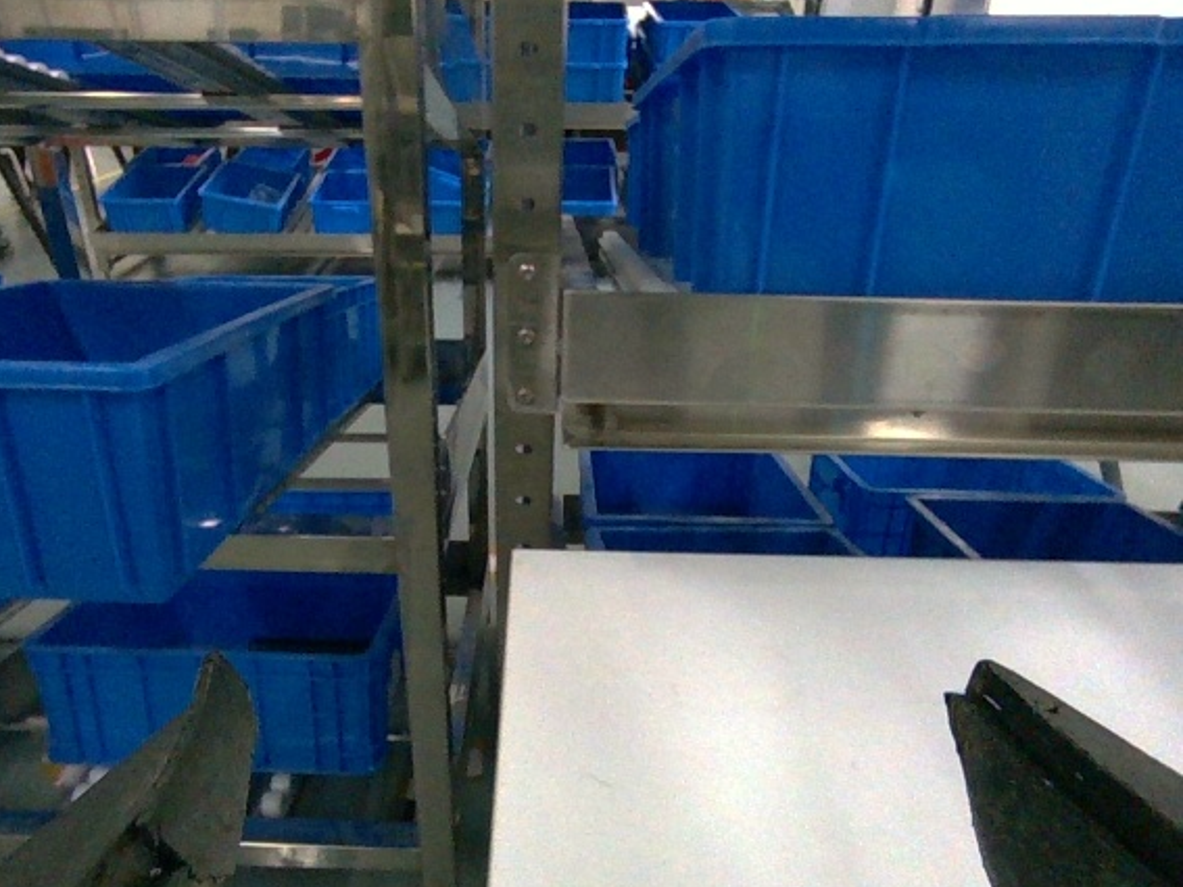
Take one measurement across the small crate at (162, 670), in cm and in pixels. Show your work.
Real size ≈ 42.2 cm
Endpoints: (31, 668), (390, 675)
Size in the image = √((390 - 31)² + (675 - 668)²) = 359 px
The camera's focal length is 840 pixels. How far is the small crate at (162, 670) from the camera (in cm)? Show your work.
Distance from the camera = focal length × real size / size in the image = 840 × 42.2 / 359 = 98.7 cm
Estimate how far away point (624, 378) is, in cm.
53.1
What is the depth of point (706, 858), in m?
0.381
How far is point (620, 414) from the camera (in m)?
0.575
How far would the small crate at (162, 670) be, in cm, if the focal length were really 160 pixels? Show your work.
Distance from the camera = focal length × real size / size in the image = 160 × 42.2 / 359 = 18.8 cm
